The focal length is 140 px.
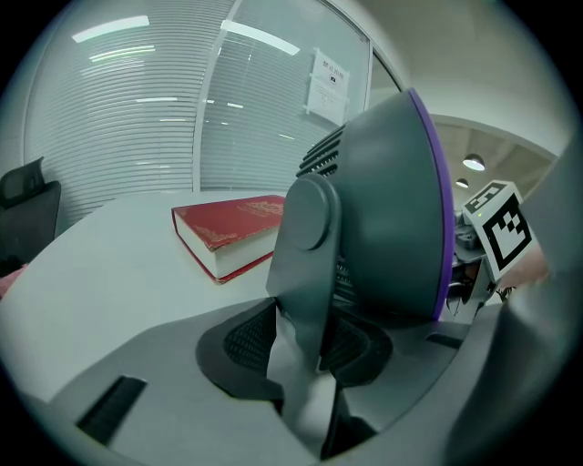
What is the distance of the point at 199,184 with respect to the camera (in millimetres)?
544

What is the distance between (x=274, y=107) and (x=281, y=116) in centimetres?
5.8

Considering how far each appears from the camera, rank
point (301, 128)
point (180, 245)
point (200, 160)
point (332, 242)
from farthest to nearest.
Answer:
point (301, 128) → point (200, 160) → point (180, 245) → point (332, 242)

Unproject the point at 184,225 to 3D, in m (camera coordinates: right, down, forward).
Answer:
(-0.152, -0.010, 0.167)

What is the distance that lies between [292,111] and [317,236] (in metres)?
0.86

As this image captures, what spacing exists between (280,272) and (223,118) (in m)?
0.73

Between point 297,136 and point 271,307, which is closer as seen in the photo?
point 271,307

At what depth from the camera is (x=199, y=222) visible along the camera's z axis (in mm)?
168

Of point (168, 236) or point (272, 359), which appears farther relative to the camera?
point (168, 236)

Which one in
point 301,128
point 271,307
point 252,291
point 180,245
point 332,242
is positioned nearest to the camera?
point 332,242

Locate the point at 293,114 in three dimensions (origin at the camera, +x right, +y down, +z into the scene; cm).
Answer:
(1.1, -66.0, 62.7)

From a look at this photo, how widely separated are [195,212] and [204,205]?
46 mm

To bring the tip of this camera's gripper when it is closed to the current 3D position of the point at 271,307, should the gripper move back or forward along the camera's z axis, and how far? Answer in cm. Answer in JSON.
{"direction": "back", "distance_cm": 2.1}

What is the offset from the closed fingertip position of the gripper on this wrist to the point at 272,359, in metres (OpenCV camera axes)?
(-0.026, 0.066, -0.008)

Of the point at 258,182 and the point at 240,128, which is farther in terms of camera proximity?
the point at 258,182

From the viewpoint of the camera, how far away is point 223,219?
19.0 centimetres

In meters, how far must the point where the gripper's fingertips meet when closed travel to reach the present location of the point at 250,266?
0.09

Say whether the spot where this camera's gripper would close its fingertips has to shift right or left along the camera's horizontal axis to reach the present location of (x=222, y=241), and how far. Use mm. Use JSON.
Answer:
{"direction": "left", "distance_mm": 80}

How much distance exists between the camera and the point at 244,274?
167 millimetres

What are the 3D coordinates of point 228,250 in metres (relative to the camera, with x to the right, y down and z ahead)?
(-0.068, 0.020, 0.140)

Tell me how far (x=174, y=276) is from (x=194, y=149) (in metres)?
0.59

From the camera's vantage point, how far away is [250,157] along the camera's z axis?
2.065ft

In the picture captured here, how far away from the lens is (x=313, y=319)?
0.253 feet

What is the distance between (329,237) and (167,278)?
18.9 cm

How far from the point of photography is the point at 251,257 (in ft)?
0.58

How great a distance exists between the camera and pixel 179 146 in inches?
17.15

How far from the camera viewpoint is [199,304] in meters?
0.11
